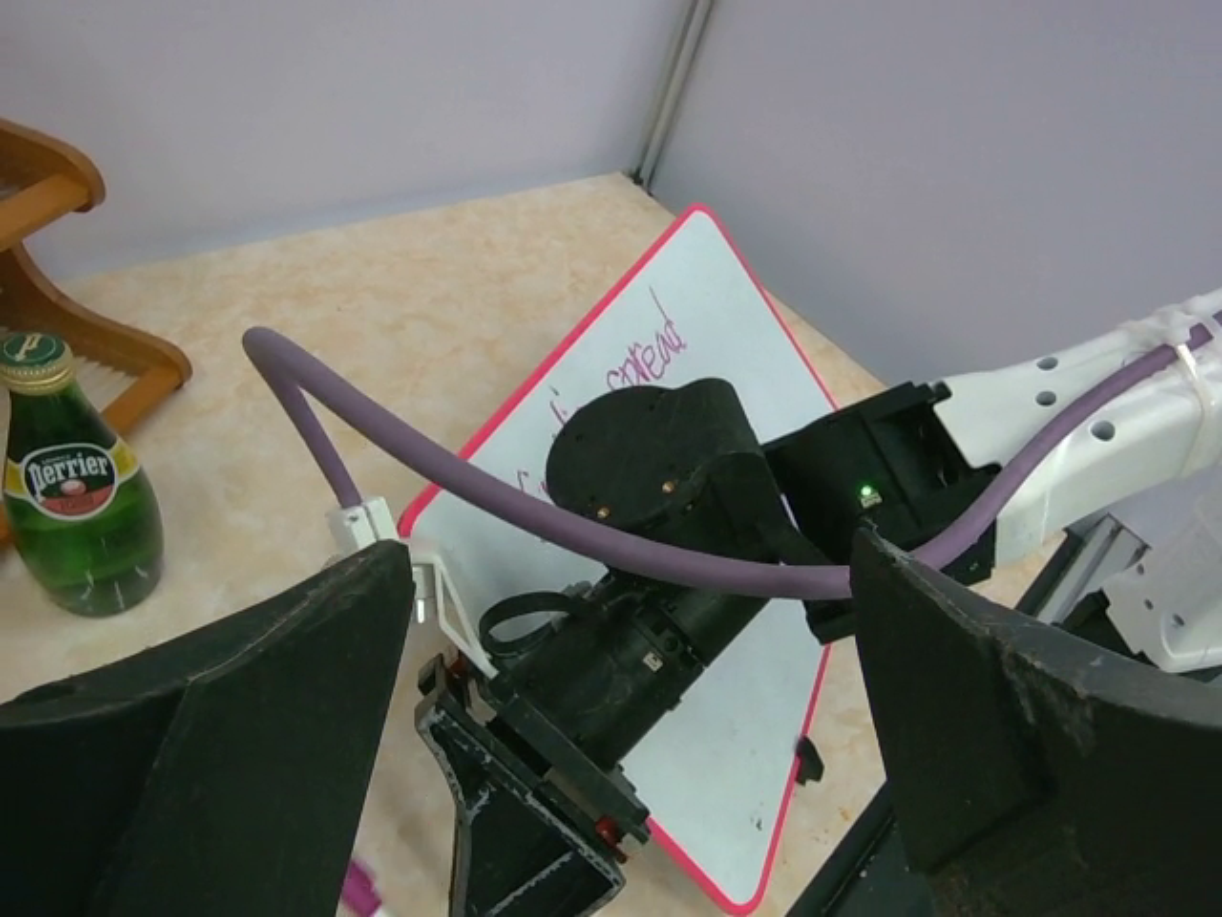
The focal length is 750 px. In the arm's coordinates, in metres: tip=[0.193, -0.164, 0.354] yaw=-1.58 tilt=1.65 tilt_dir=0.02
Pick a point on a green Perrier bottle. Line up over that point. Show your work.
Green Perrier bottle: at (83, 511)
Going straight down, the gripper lands at: (497, 837)
Gap right in the image: about -0.222 m
Gap up in the image: about 0.149 m
Image right, in the arm's axes = (cos(yaw), sin(yaw)) = (cos(-1.58), sin(-1.58)) = (-0.009, -1.000)
Image up, in the arm's axes = (-sin(yaw), cos(yaw)) = (1.000, -0.009)
Move = gap right * image right + gap up * image up = -0.222 * (-0.009, -1.000) + 0.149 * (1.000, -0.009) = (0.151, 0.221) m
Target = tip + move = (0.193, -0.164) + (0.151, 0.221) = (0.344, 0.057) m
Distance to move = sqrt(0.151^2 + 0.221^2) = 0.268 m
Lined up already (within 0.02 m)? 0.268 >= 0.02, so no
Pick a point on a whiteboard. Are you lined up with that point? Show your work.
Whiteboard: at (690, 316)
Going straight down, the gripper lands at: (497, 837)
Gap right in the image: about 0.090 m
Gap up in the image: about 0.353 m
Image right, in the arm's axes = (cos(yaw), sin(yaw)) = (cos(-1.58), sin(-1.58)) = (-0.009, -1.000)
Image up, in the arm's axes = (-sin(yaw), cos(yaw)) = (1.000, -0.009)
Move = gap right * image right + gap up * image up = 0.090 * (-0.009, -1.000) + 0.353 * (1.000, -0.009) = (0.352, -0.093) m
Target = tip + move = (0.193, -0.164) + (0.352, -0.093) = (0.545, -0.257) m
Distance to move = sqrt(0.352^2 + (-0.093)^2) = 0.364 m
Lined up (within 0.02 m)? 0.364 >= 0.02, so no
